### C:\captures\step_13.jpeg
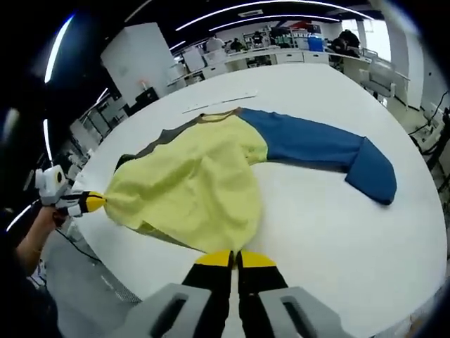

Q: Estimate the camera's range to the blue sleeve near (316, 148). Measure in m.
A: 0.22
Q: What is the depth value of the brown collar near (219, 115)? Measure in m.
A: 0.40
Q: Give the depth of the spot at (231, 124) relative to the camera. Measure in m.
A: 0.33
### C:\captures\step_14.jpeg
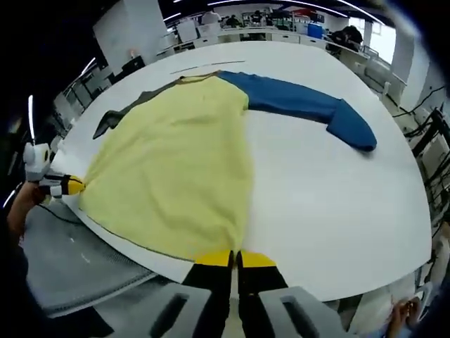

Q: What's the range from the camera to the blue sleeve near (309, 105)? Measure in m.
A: 0.21
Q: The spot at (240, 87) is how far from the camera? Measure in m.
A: 0.26
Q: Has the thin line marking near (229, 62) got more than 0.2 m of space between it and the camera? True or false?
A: true
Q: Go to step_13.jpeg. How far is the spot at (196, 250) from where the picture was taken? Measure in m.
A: 0.17
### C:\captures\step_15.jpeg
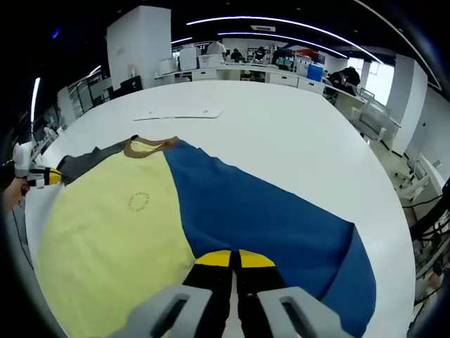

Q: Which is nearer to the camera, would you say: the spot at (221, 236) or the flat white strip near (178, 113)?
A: spot at (221, 236)
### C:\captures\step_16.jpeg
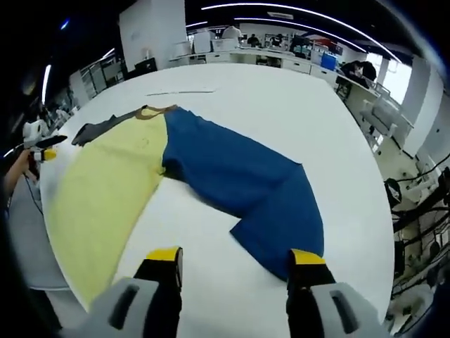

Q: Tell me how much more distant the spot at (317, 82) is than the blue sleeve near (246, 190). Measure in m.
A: 0.38
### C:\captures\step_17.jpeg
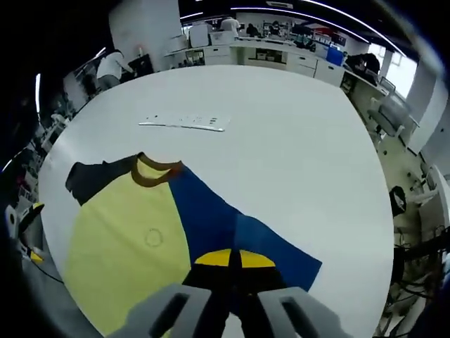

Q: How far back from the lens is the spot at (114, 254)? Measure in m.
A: 0.18
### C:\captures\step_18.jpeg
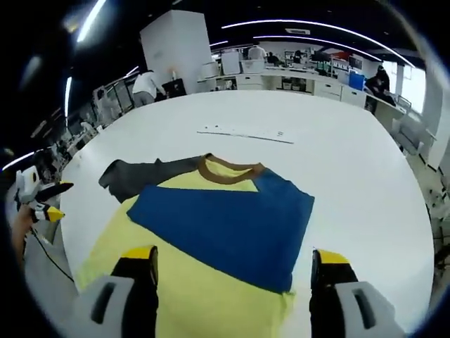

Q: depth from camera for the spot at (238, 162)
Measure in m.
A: 0.31
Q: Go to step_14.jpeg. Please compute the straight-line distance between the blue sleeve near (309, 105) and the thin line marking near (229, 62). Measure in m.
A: 0.36
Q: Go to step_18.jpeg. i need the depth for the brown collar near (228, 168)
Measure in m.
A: 0.29
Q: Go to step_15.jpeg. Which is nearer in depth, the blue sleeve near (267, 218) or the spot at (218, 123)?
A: blue sleeve near (267, 218)
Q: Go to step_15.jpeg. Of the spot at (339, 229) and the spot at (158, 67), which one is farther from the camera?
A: spot at (158, 67)
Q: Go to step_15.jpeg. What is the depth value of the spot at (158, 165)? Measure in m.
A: 0.21
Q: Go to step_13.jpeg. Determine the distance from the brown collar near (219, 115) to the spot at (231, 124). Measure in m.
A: 0.09
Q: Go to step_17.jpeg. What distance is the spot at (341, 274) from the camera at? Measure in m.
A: 0.15
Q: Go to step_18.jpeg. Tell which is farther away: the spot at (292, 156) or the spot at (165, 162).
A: spot at (165, 162)
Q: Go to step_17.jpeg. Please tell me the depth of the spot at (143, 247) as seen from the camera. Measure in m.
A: 0.19
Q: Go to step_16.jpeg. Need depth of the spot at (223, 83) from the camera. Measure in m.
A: 0.44
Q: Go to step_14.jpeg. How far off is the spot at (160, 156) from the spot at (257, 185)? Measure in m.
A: 0.15
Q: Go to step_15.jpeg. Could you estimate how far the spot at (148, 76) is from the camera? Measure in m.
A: 1.73
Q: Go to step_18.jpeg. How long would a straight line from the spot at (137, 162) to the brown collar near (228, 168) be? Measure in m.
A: 0.30
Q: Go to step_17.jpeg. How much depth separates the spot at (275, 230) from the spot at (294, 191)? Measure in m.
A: 0.03
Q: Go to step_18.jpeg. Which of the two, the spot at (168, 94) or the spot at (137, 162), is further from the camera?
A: spot at (168, 94)
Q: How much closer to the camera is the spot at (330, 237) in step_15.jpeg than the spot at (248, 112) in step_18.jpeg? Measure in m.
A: 0.37
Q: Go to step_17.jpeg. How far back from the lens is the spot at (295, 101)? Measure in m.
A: 0.40
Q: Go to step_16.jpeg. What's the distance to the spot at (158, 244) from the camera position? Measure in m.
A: 0.14
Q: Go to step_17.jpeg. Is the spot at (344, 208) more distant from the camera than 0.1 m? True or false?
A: true
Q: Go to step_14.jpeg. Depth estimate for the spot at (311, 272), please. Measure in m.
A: 0.11
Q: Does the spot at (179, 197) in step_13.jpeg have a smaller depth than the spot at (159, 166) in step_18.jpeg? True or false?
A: true
